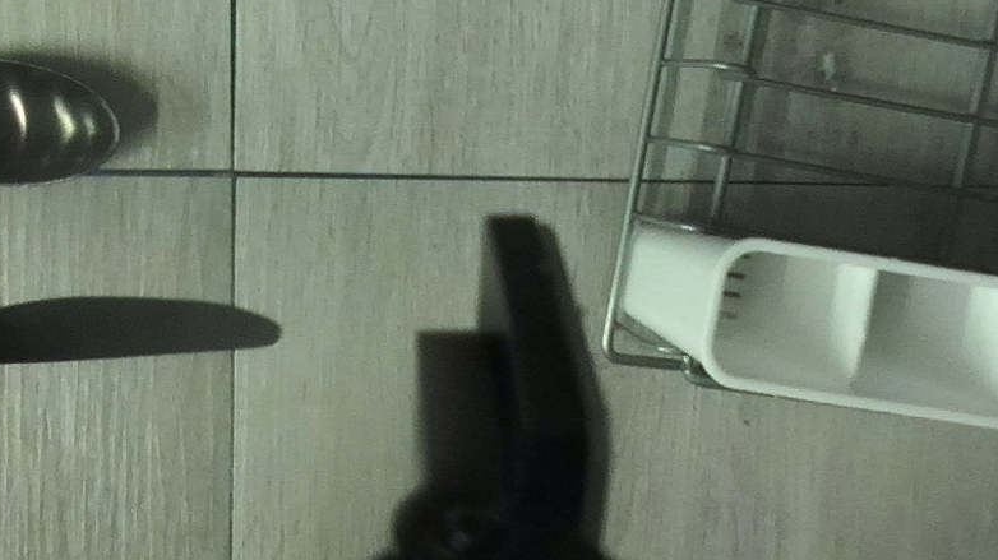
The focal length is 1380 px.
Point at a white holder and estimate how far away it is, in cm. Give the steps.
Pixel: (818, 325)
Edges: (896, 412), (919, 263)
Apparent size = √((919 - 896)² + (412 - 263)²) = 151 px
True size ≈ 4.6 cm
Distance from the camera = focal length · true size / apparent size = 1380 · 4.6 / 151 = 42.0 cm
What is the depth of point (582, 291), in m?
0.493
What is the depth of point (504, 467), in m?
0.115
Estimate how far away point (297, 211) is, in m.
0.475
